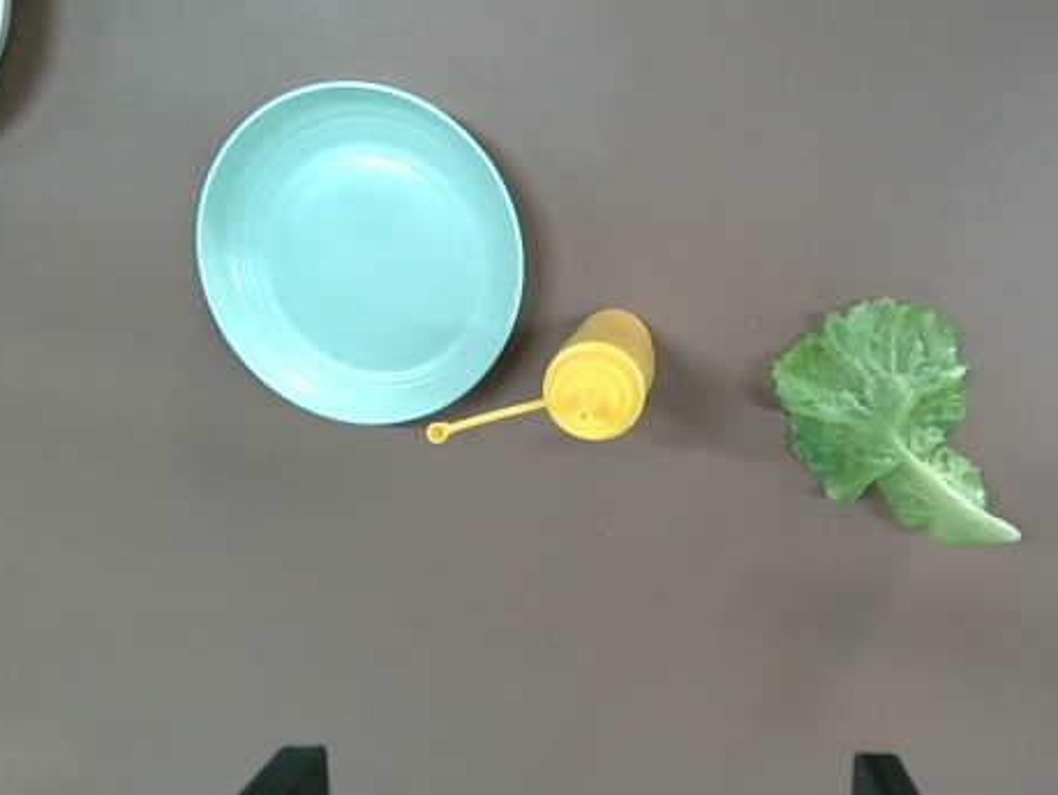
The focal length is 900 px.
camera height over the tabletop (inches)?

21.6

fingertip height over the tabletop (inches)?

16.0

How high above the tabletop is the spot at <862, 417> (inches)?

0.8

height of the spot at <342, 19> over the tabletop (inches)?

0.0

